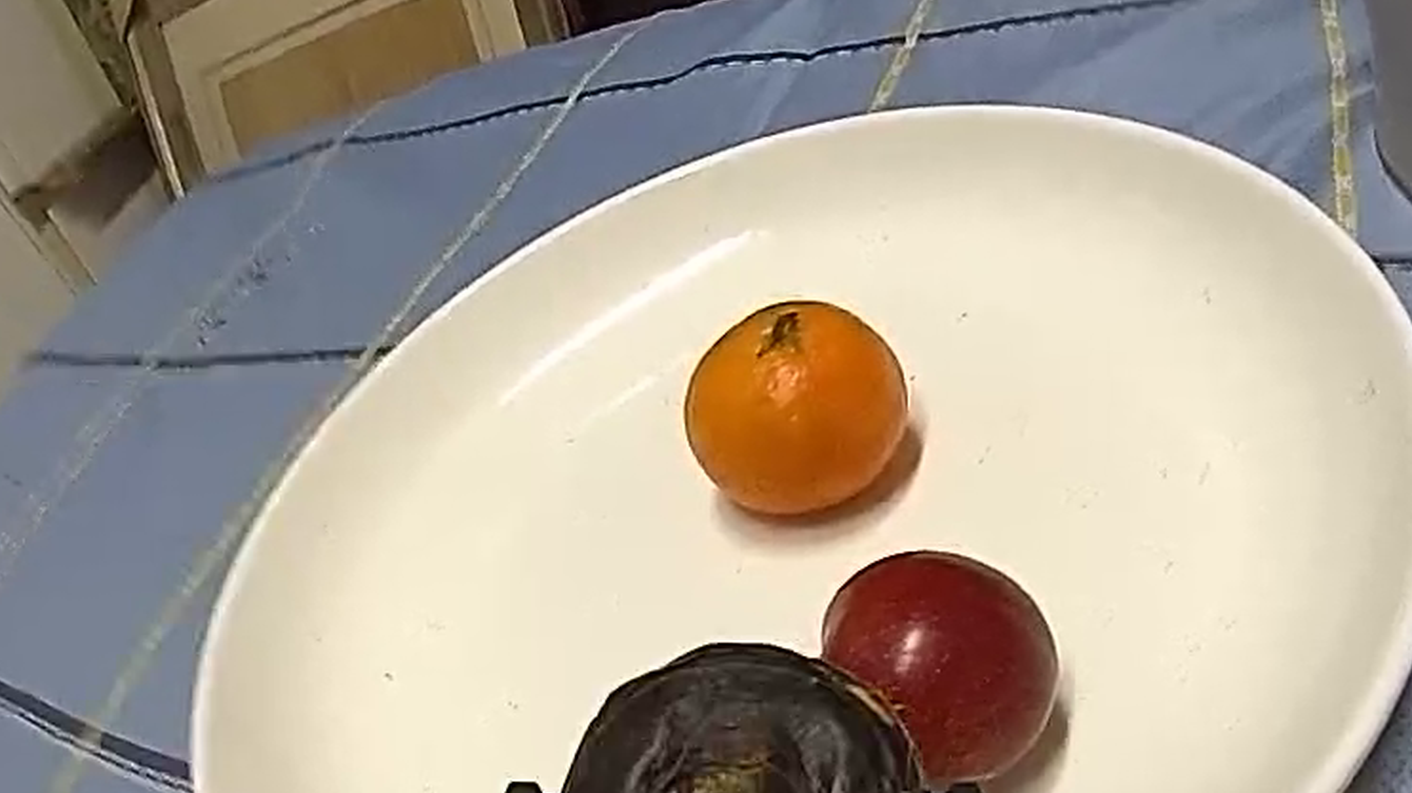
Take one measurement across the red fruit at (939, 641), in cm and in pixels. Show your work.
Actual size ≈ 3.8 cm
Edges: (872, 564), (1034, 750)
Apparent size = √((1034 - 872)² + (750 - 564)²) = 247 px
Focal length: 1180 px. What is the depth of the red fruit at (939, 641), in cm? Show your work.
Depth = focal length × actual size / apparent size = 1180 × 3.8 / 247 = 18.2 cm
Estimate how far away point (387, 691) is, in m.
0.255
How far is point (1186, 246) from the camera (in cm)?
24.6
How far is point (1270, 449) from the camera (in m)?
0.210
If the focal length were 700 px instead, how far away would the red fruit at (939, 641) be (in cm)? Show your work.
Depth = focal length × actual size / apparent size = 700 × 3.8 / 247 = 10.8 cm
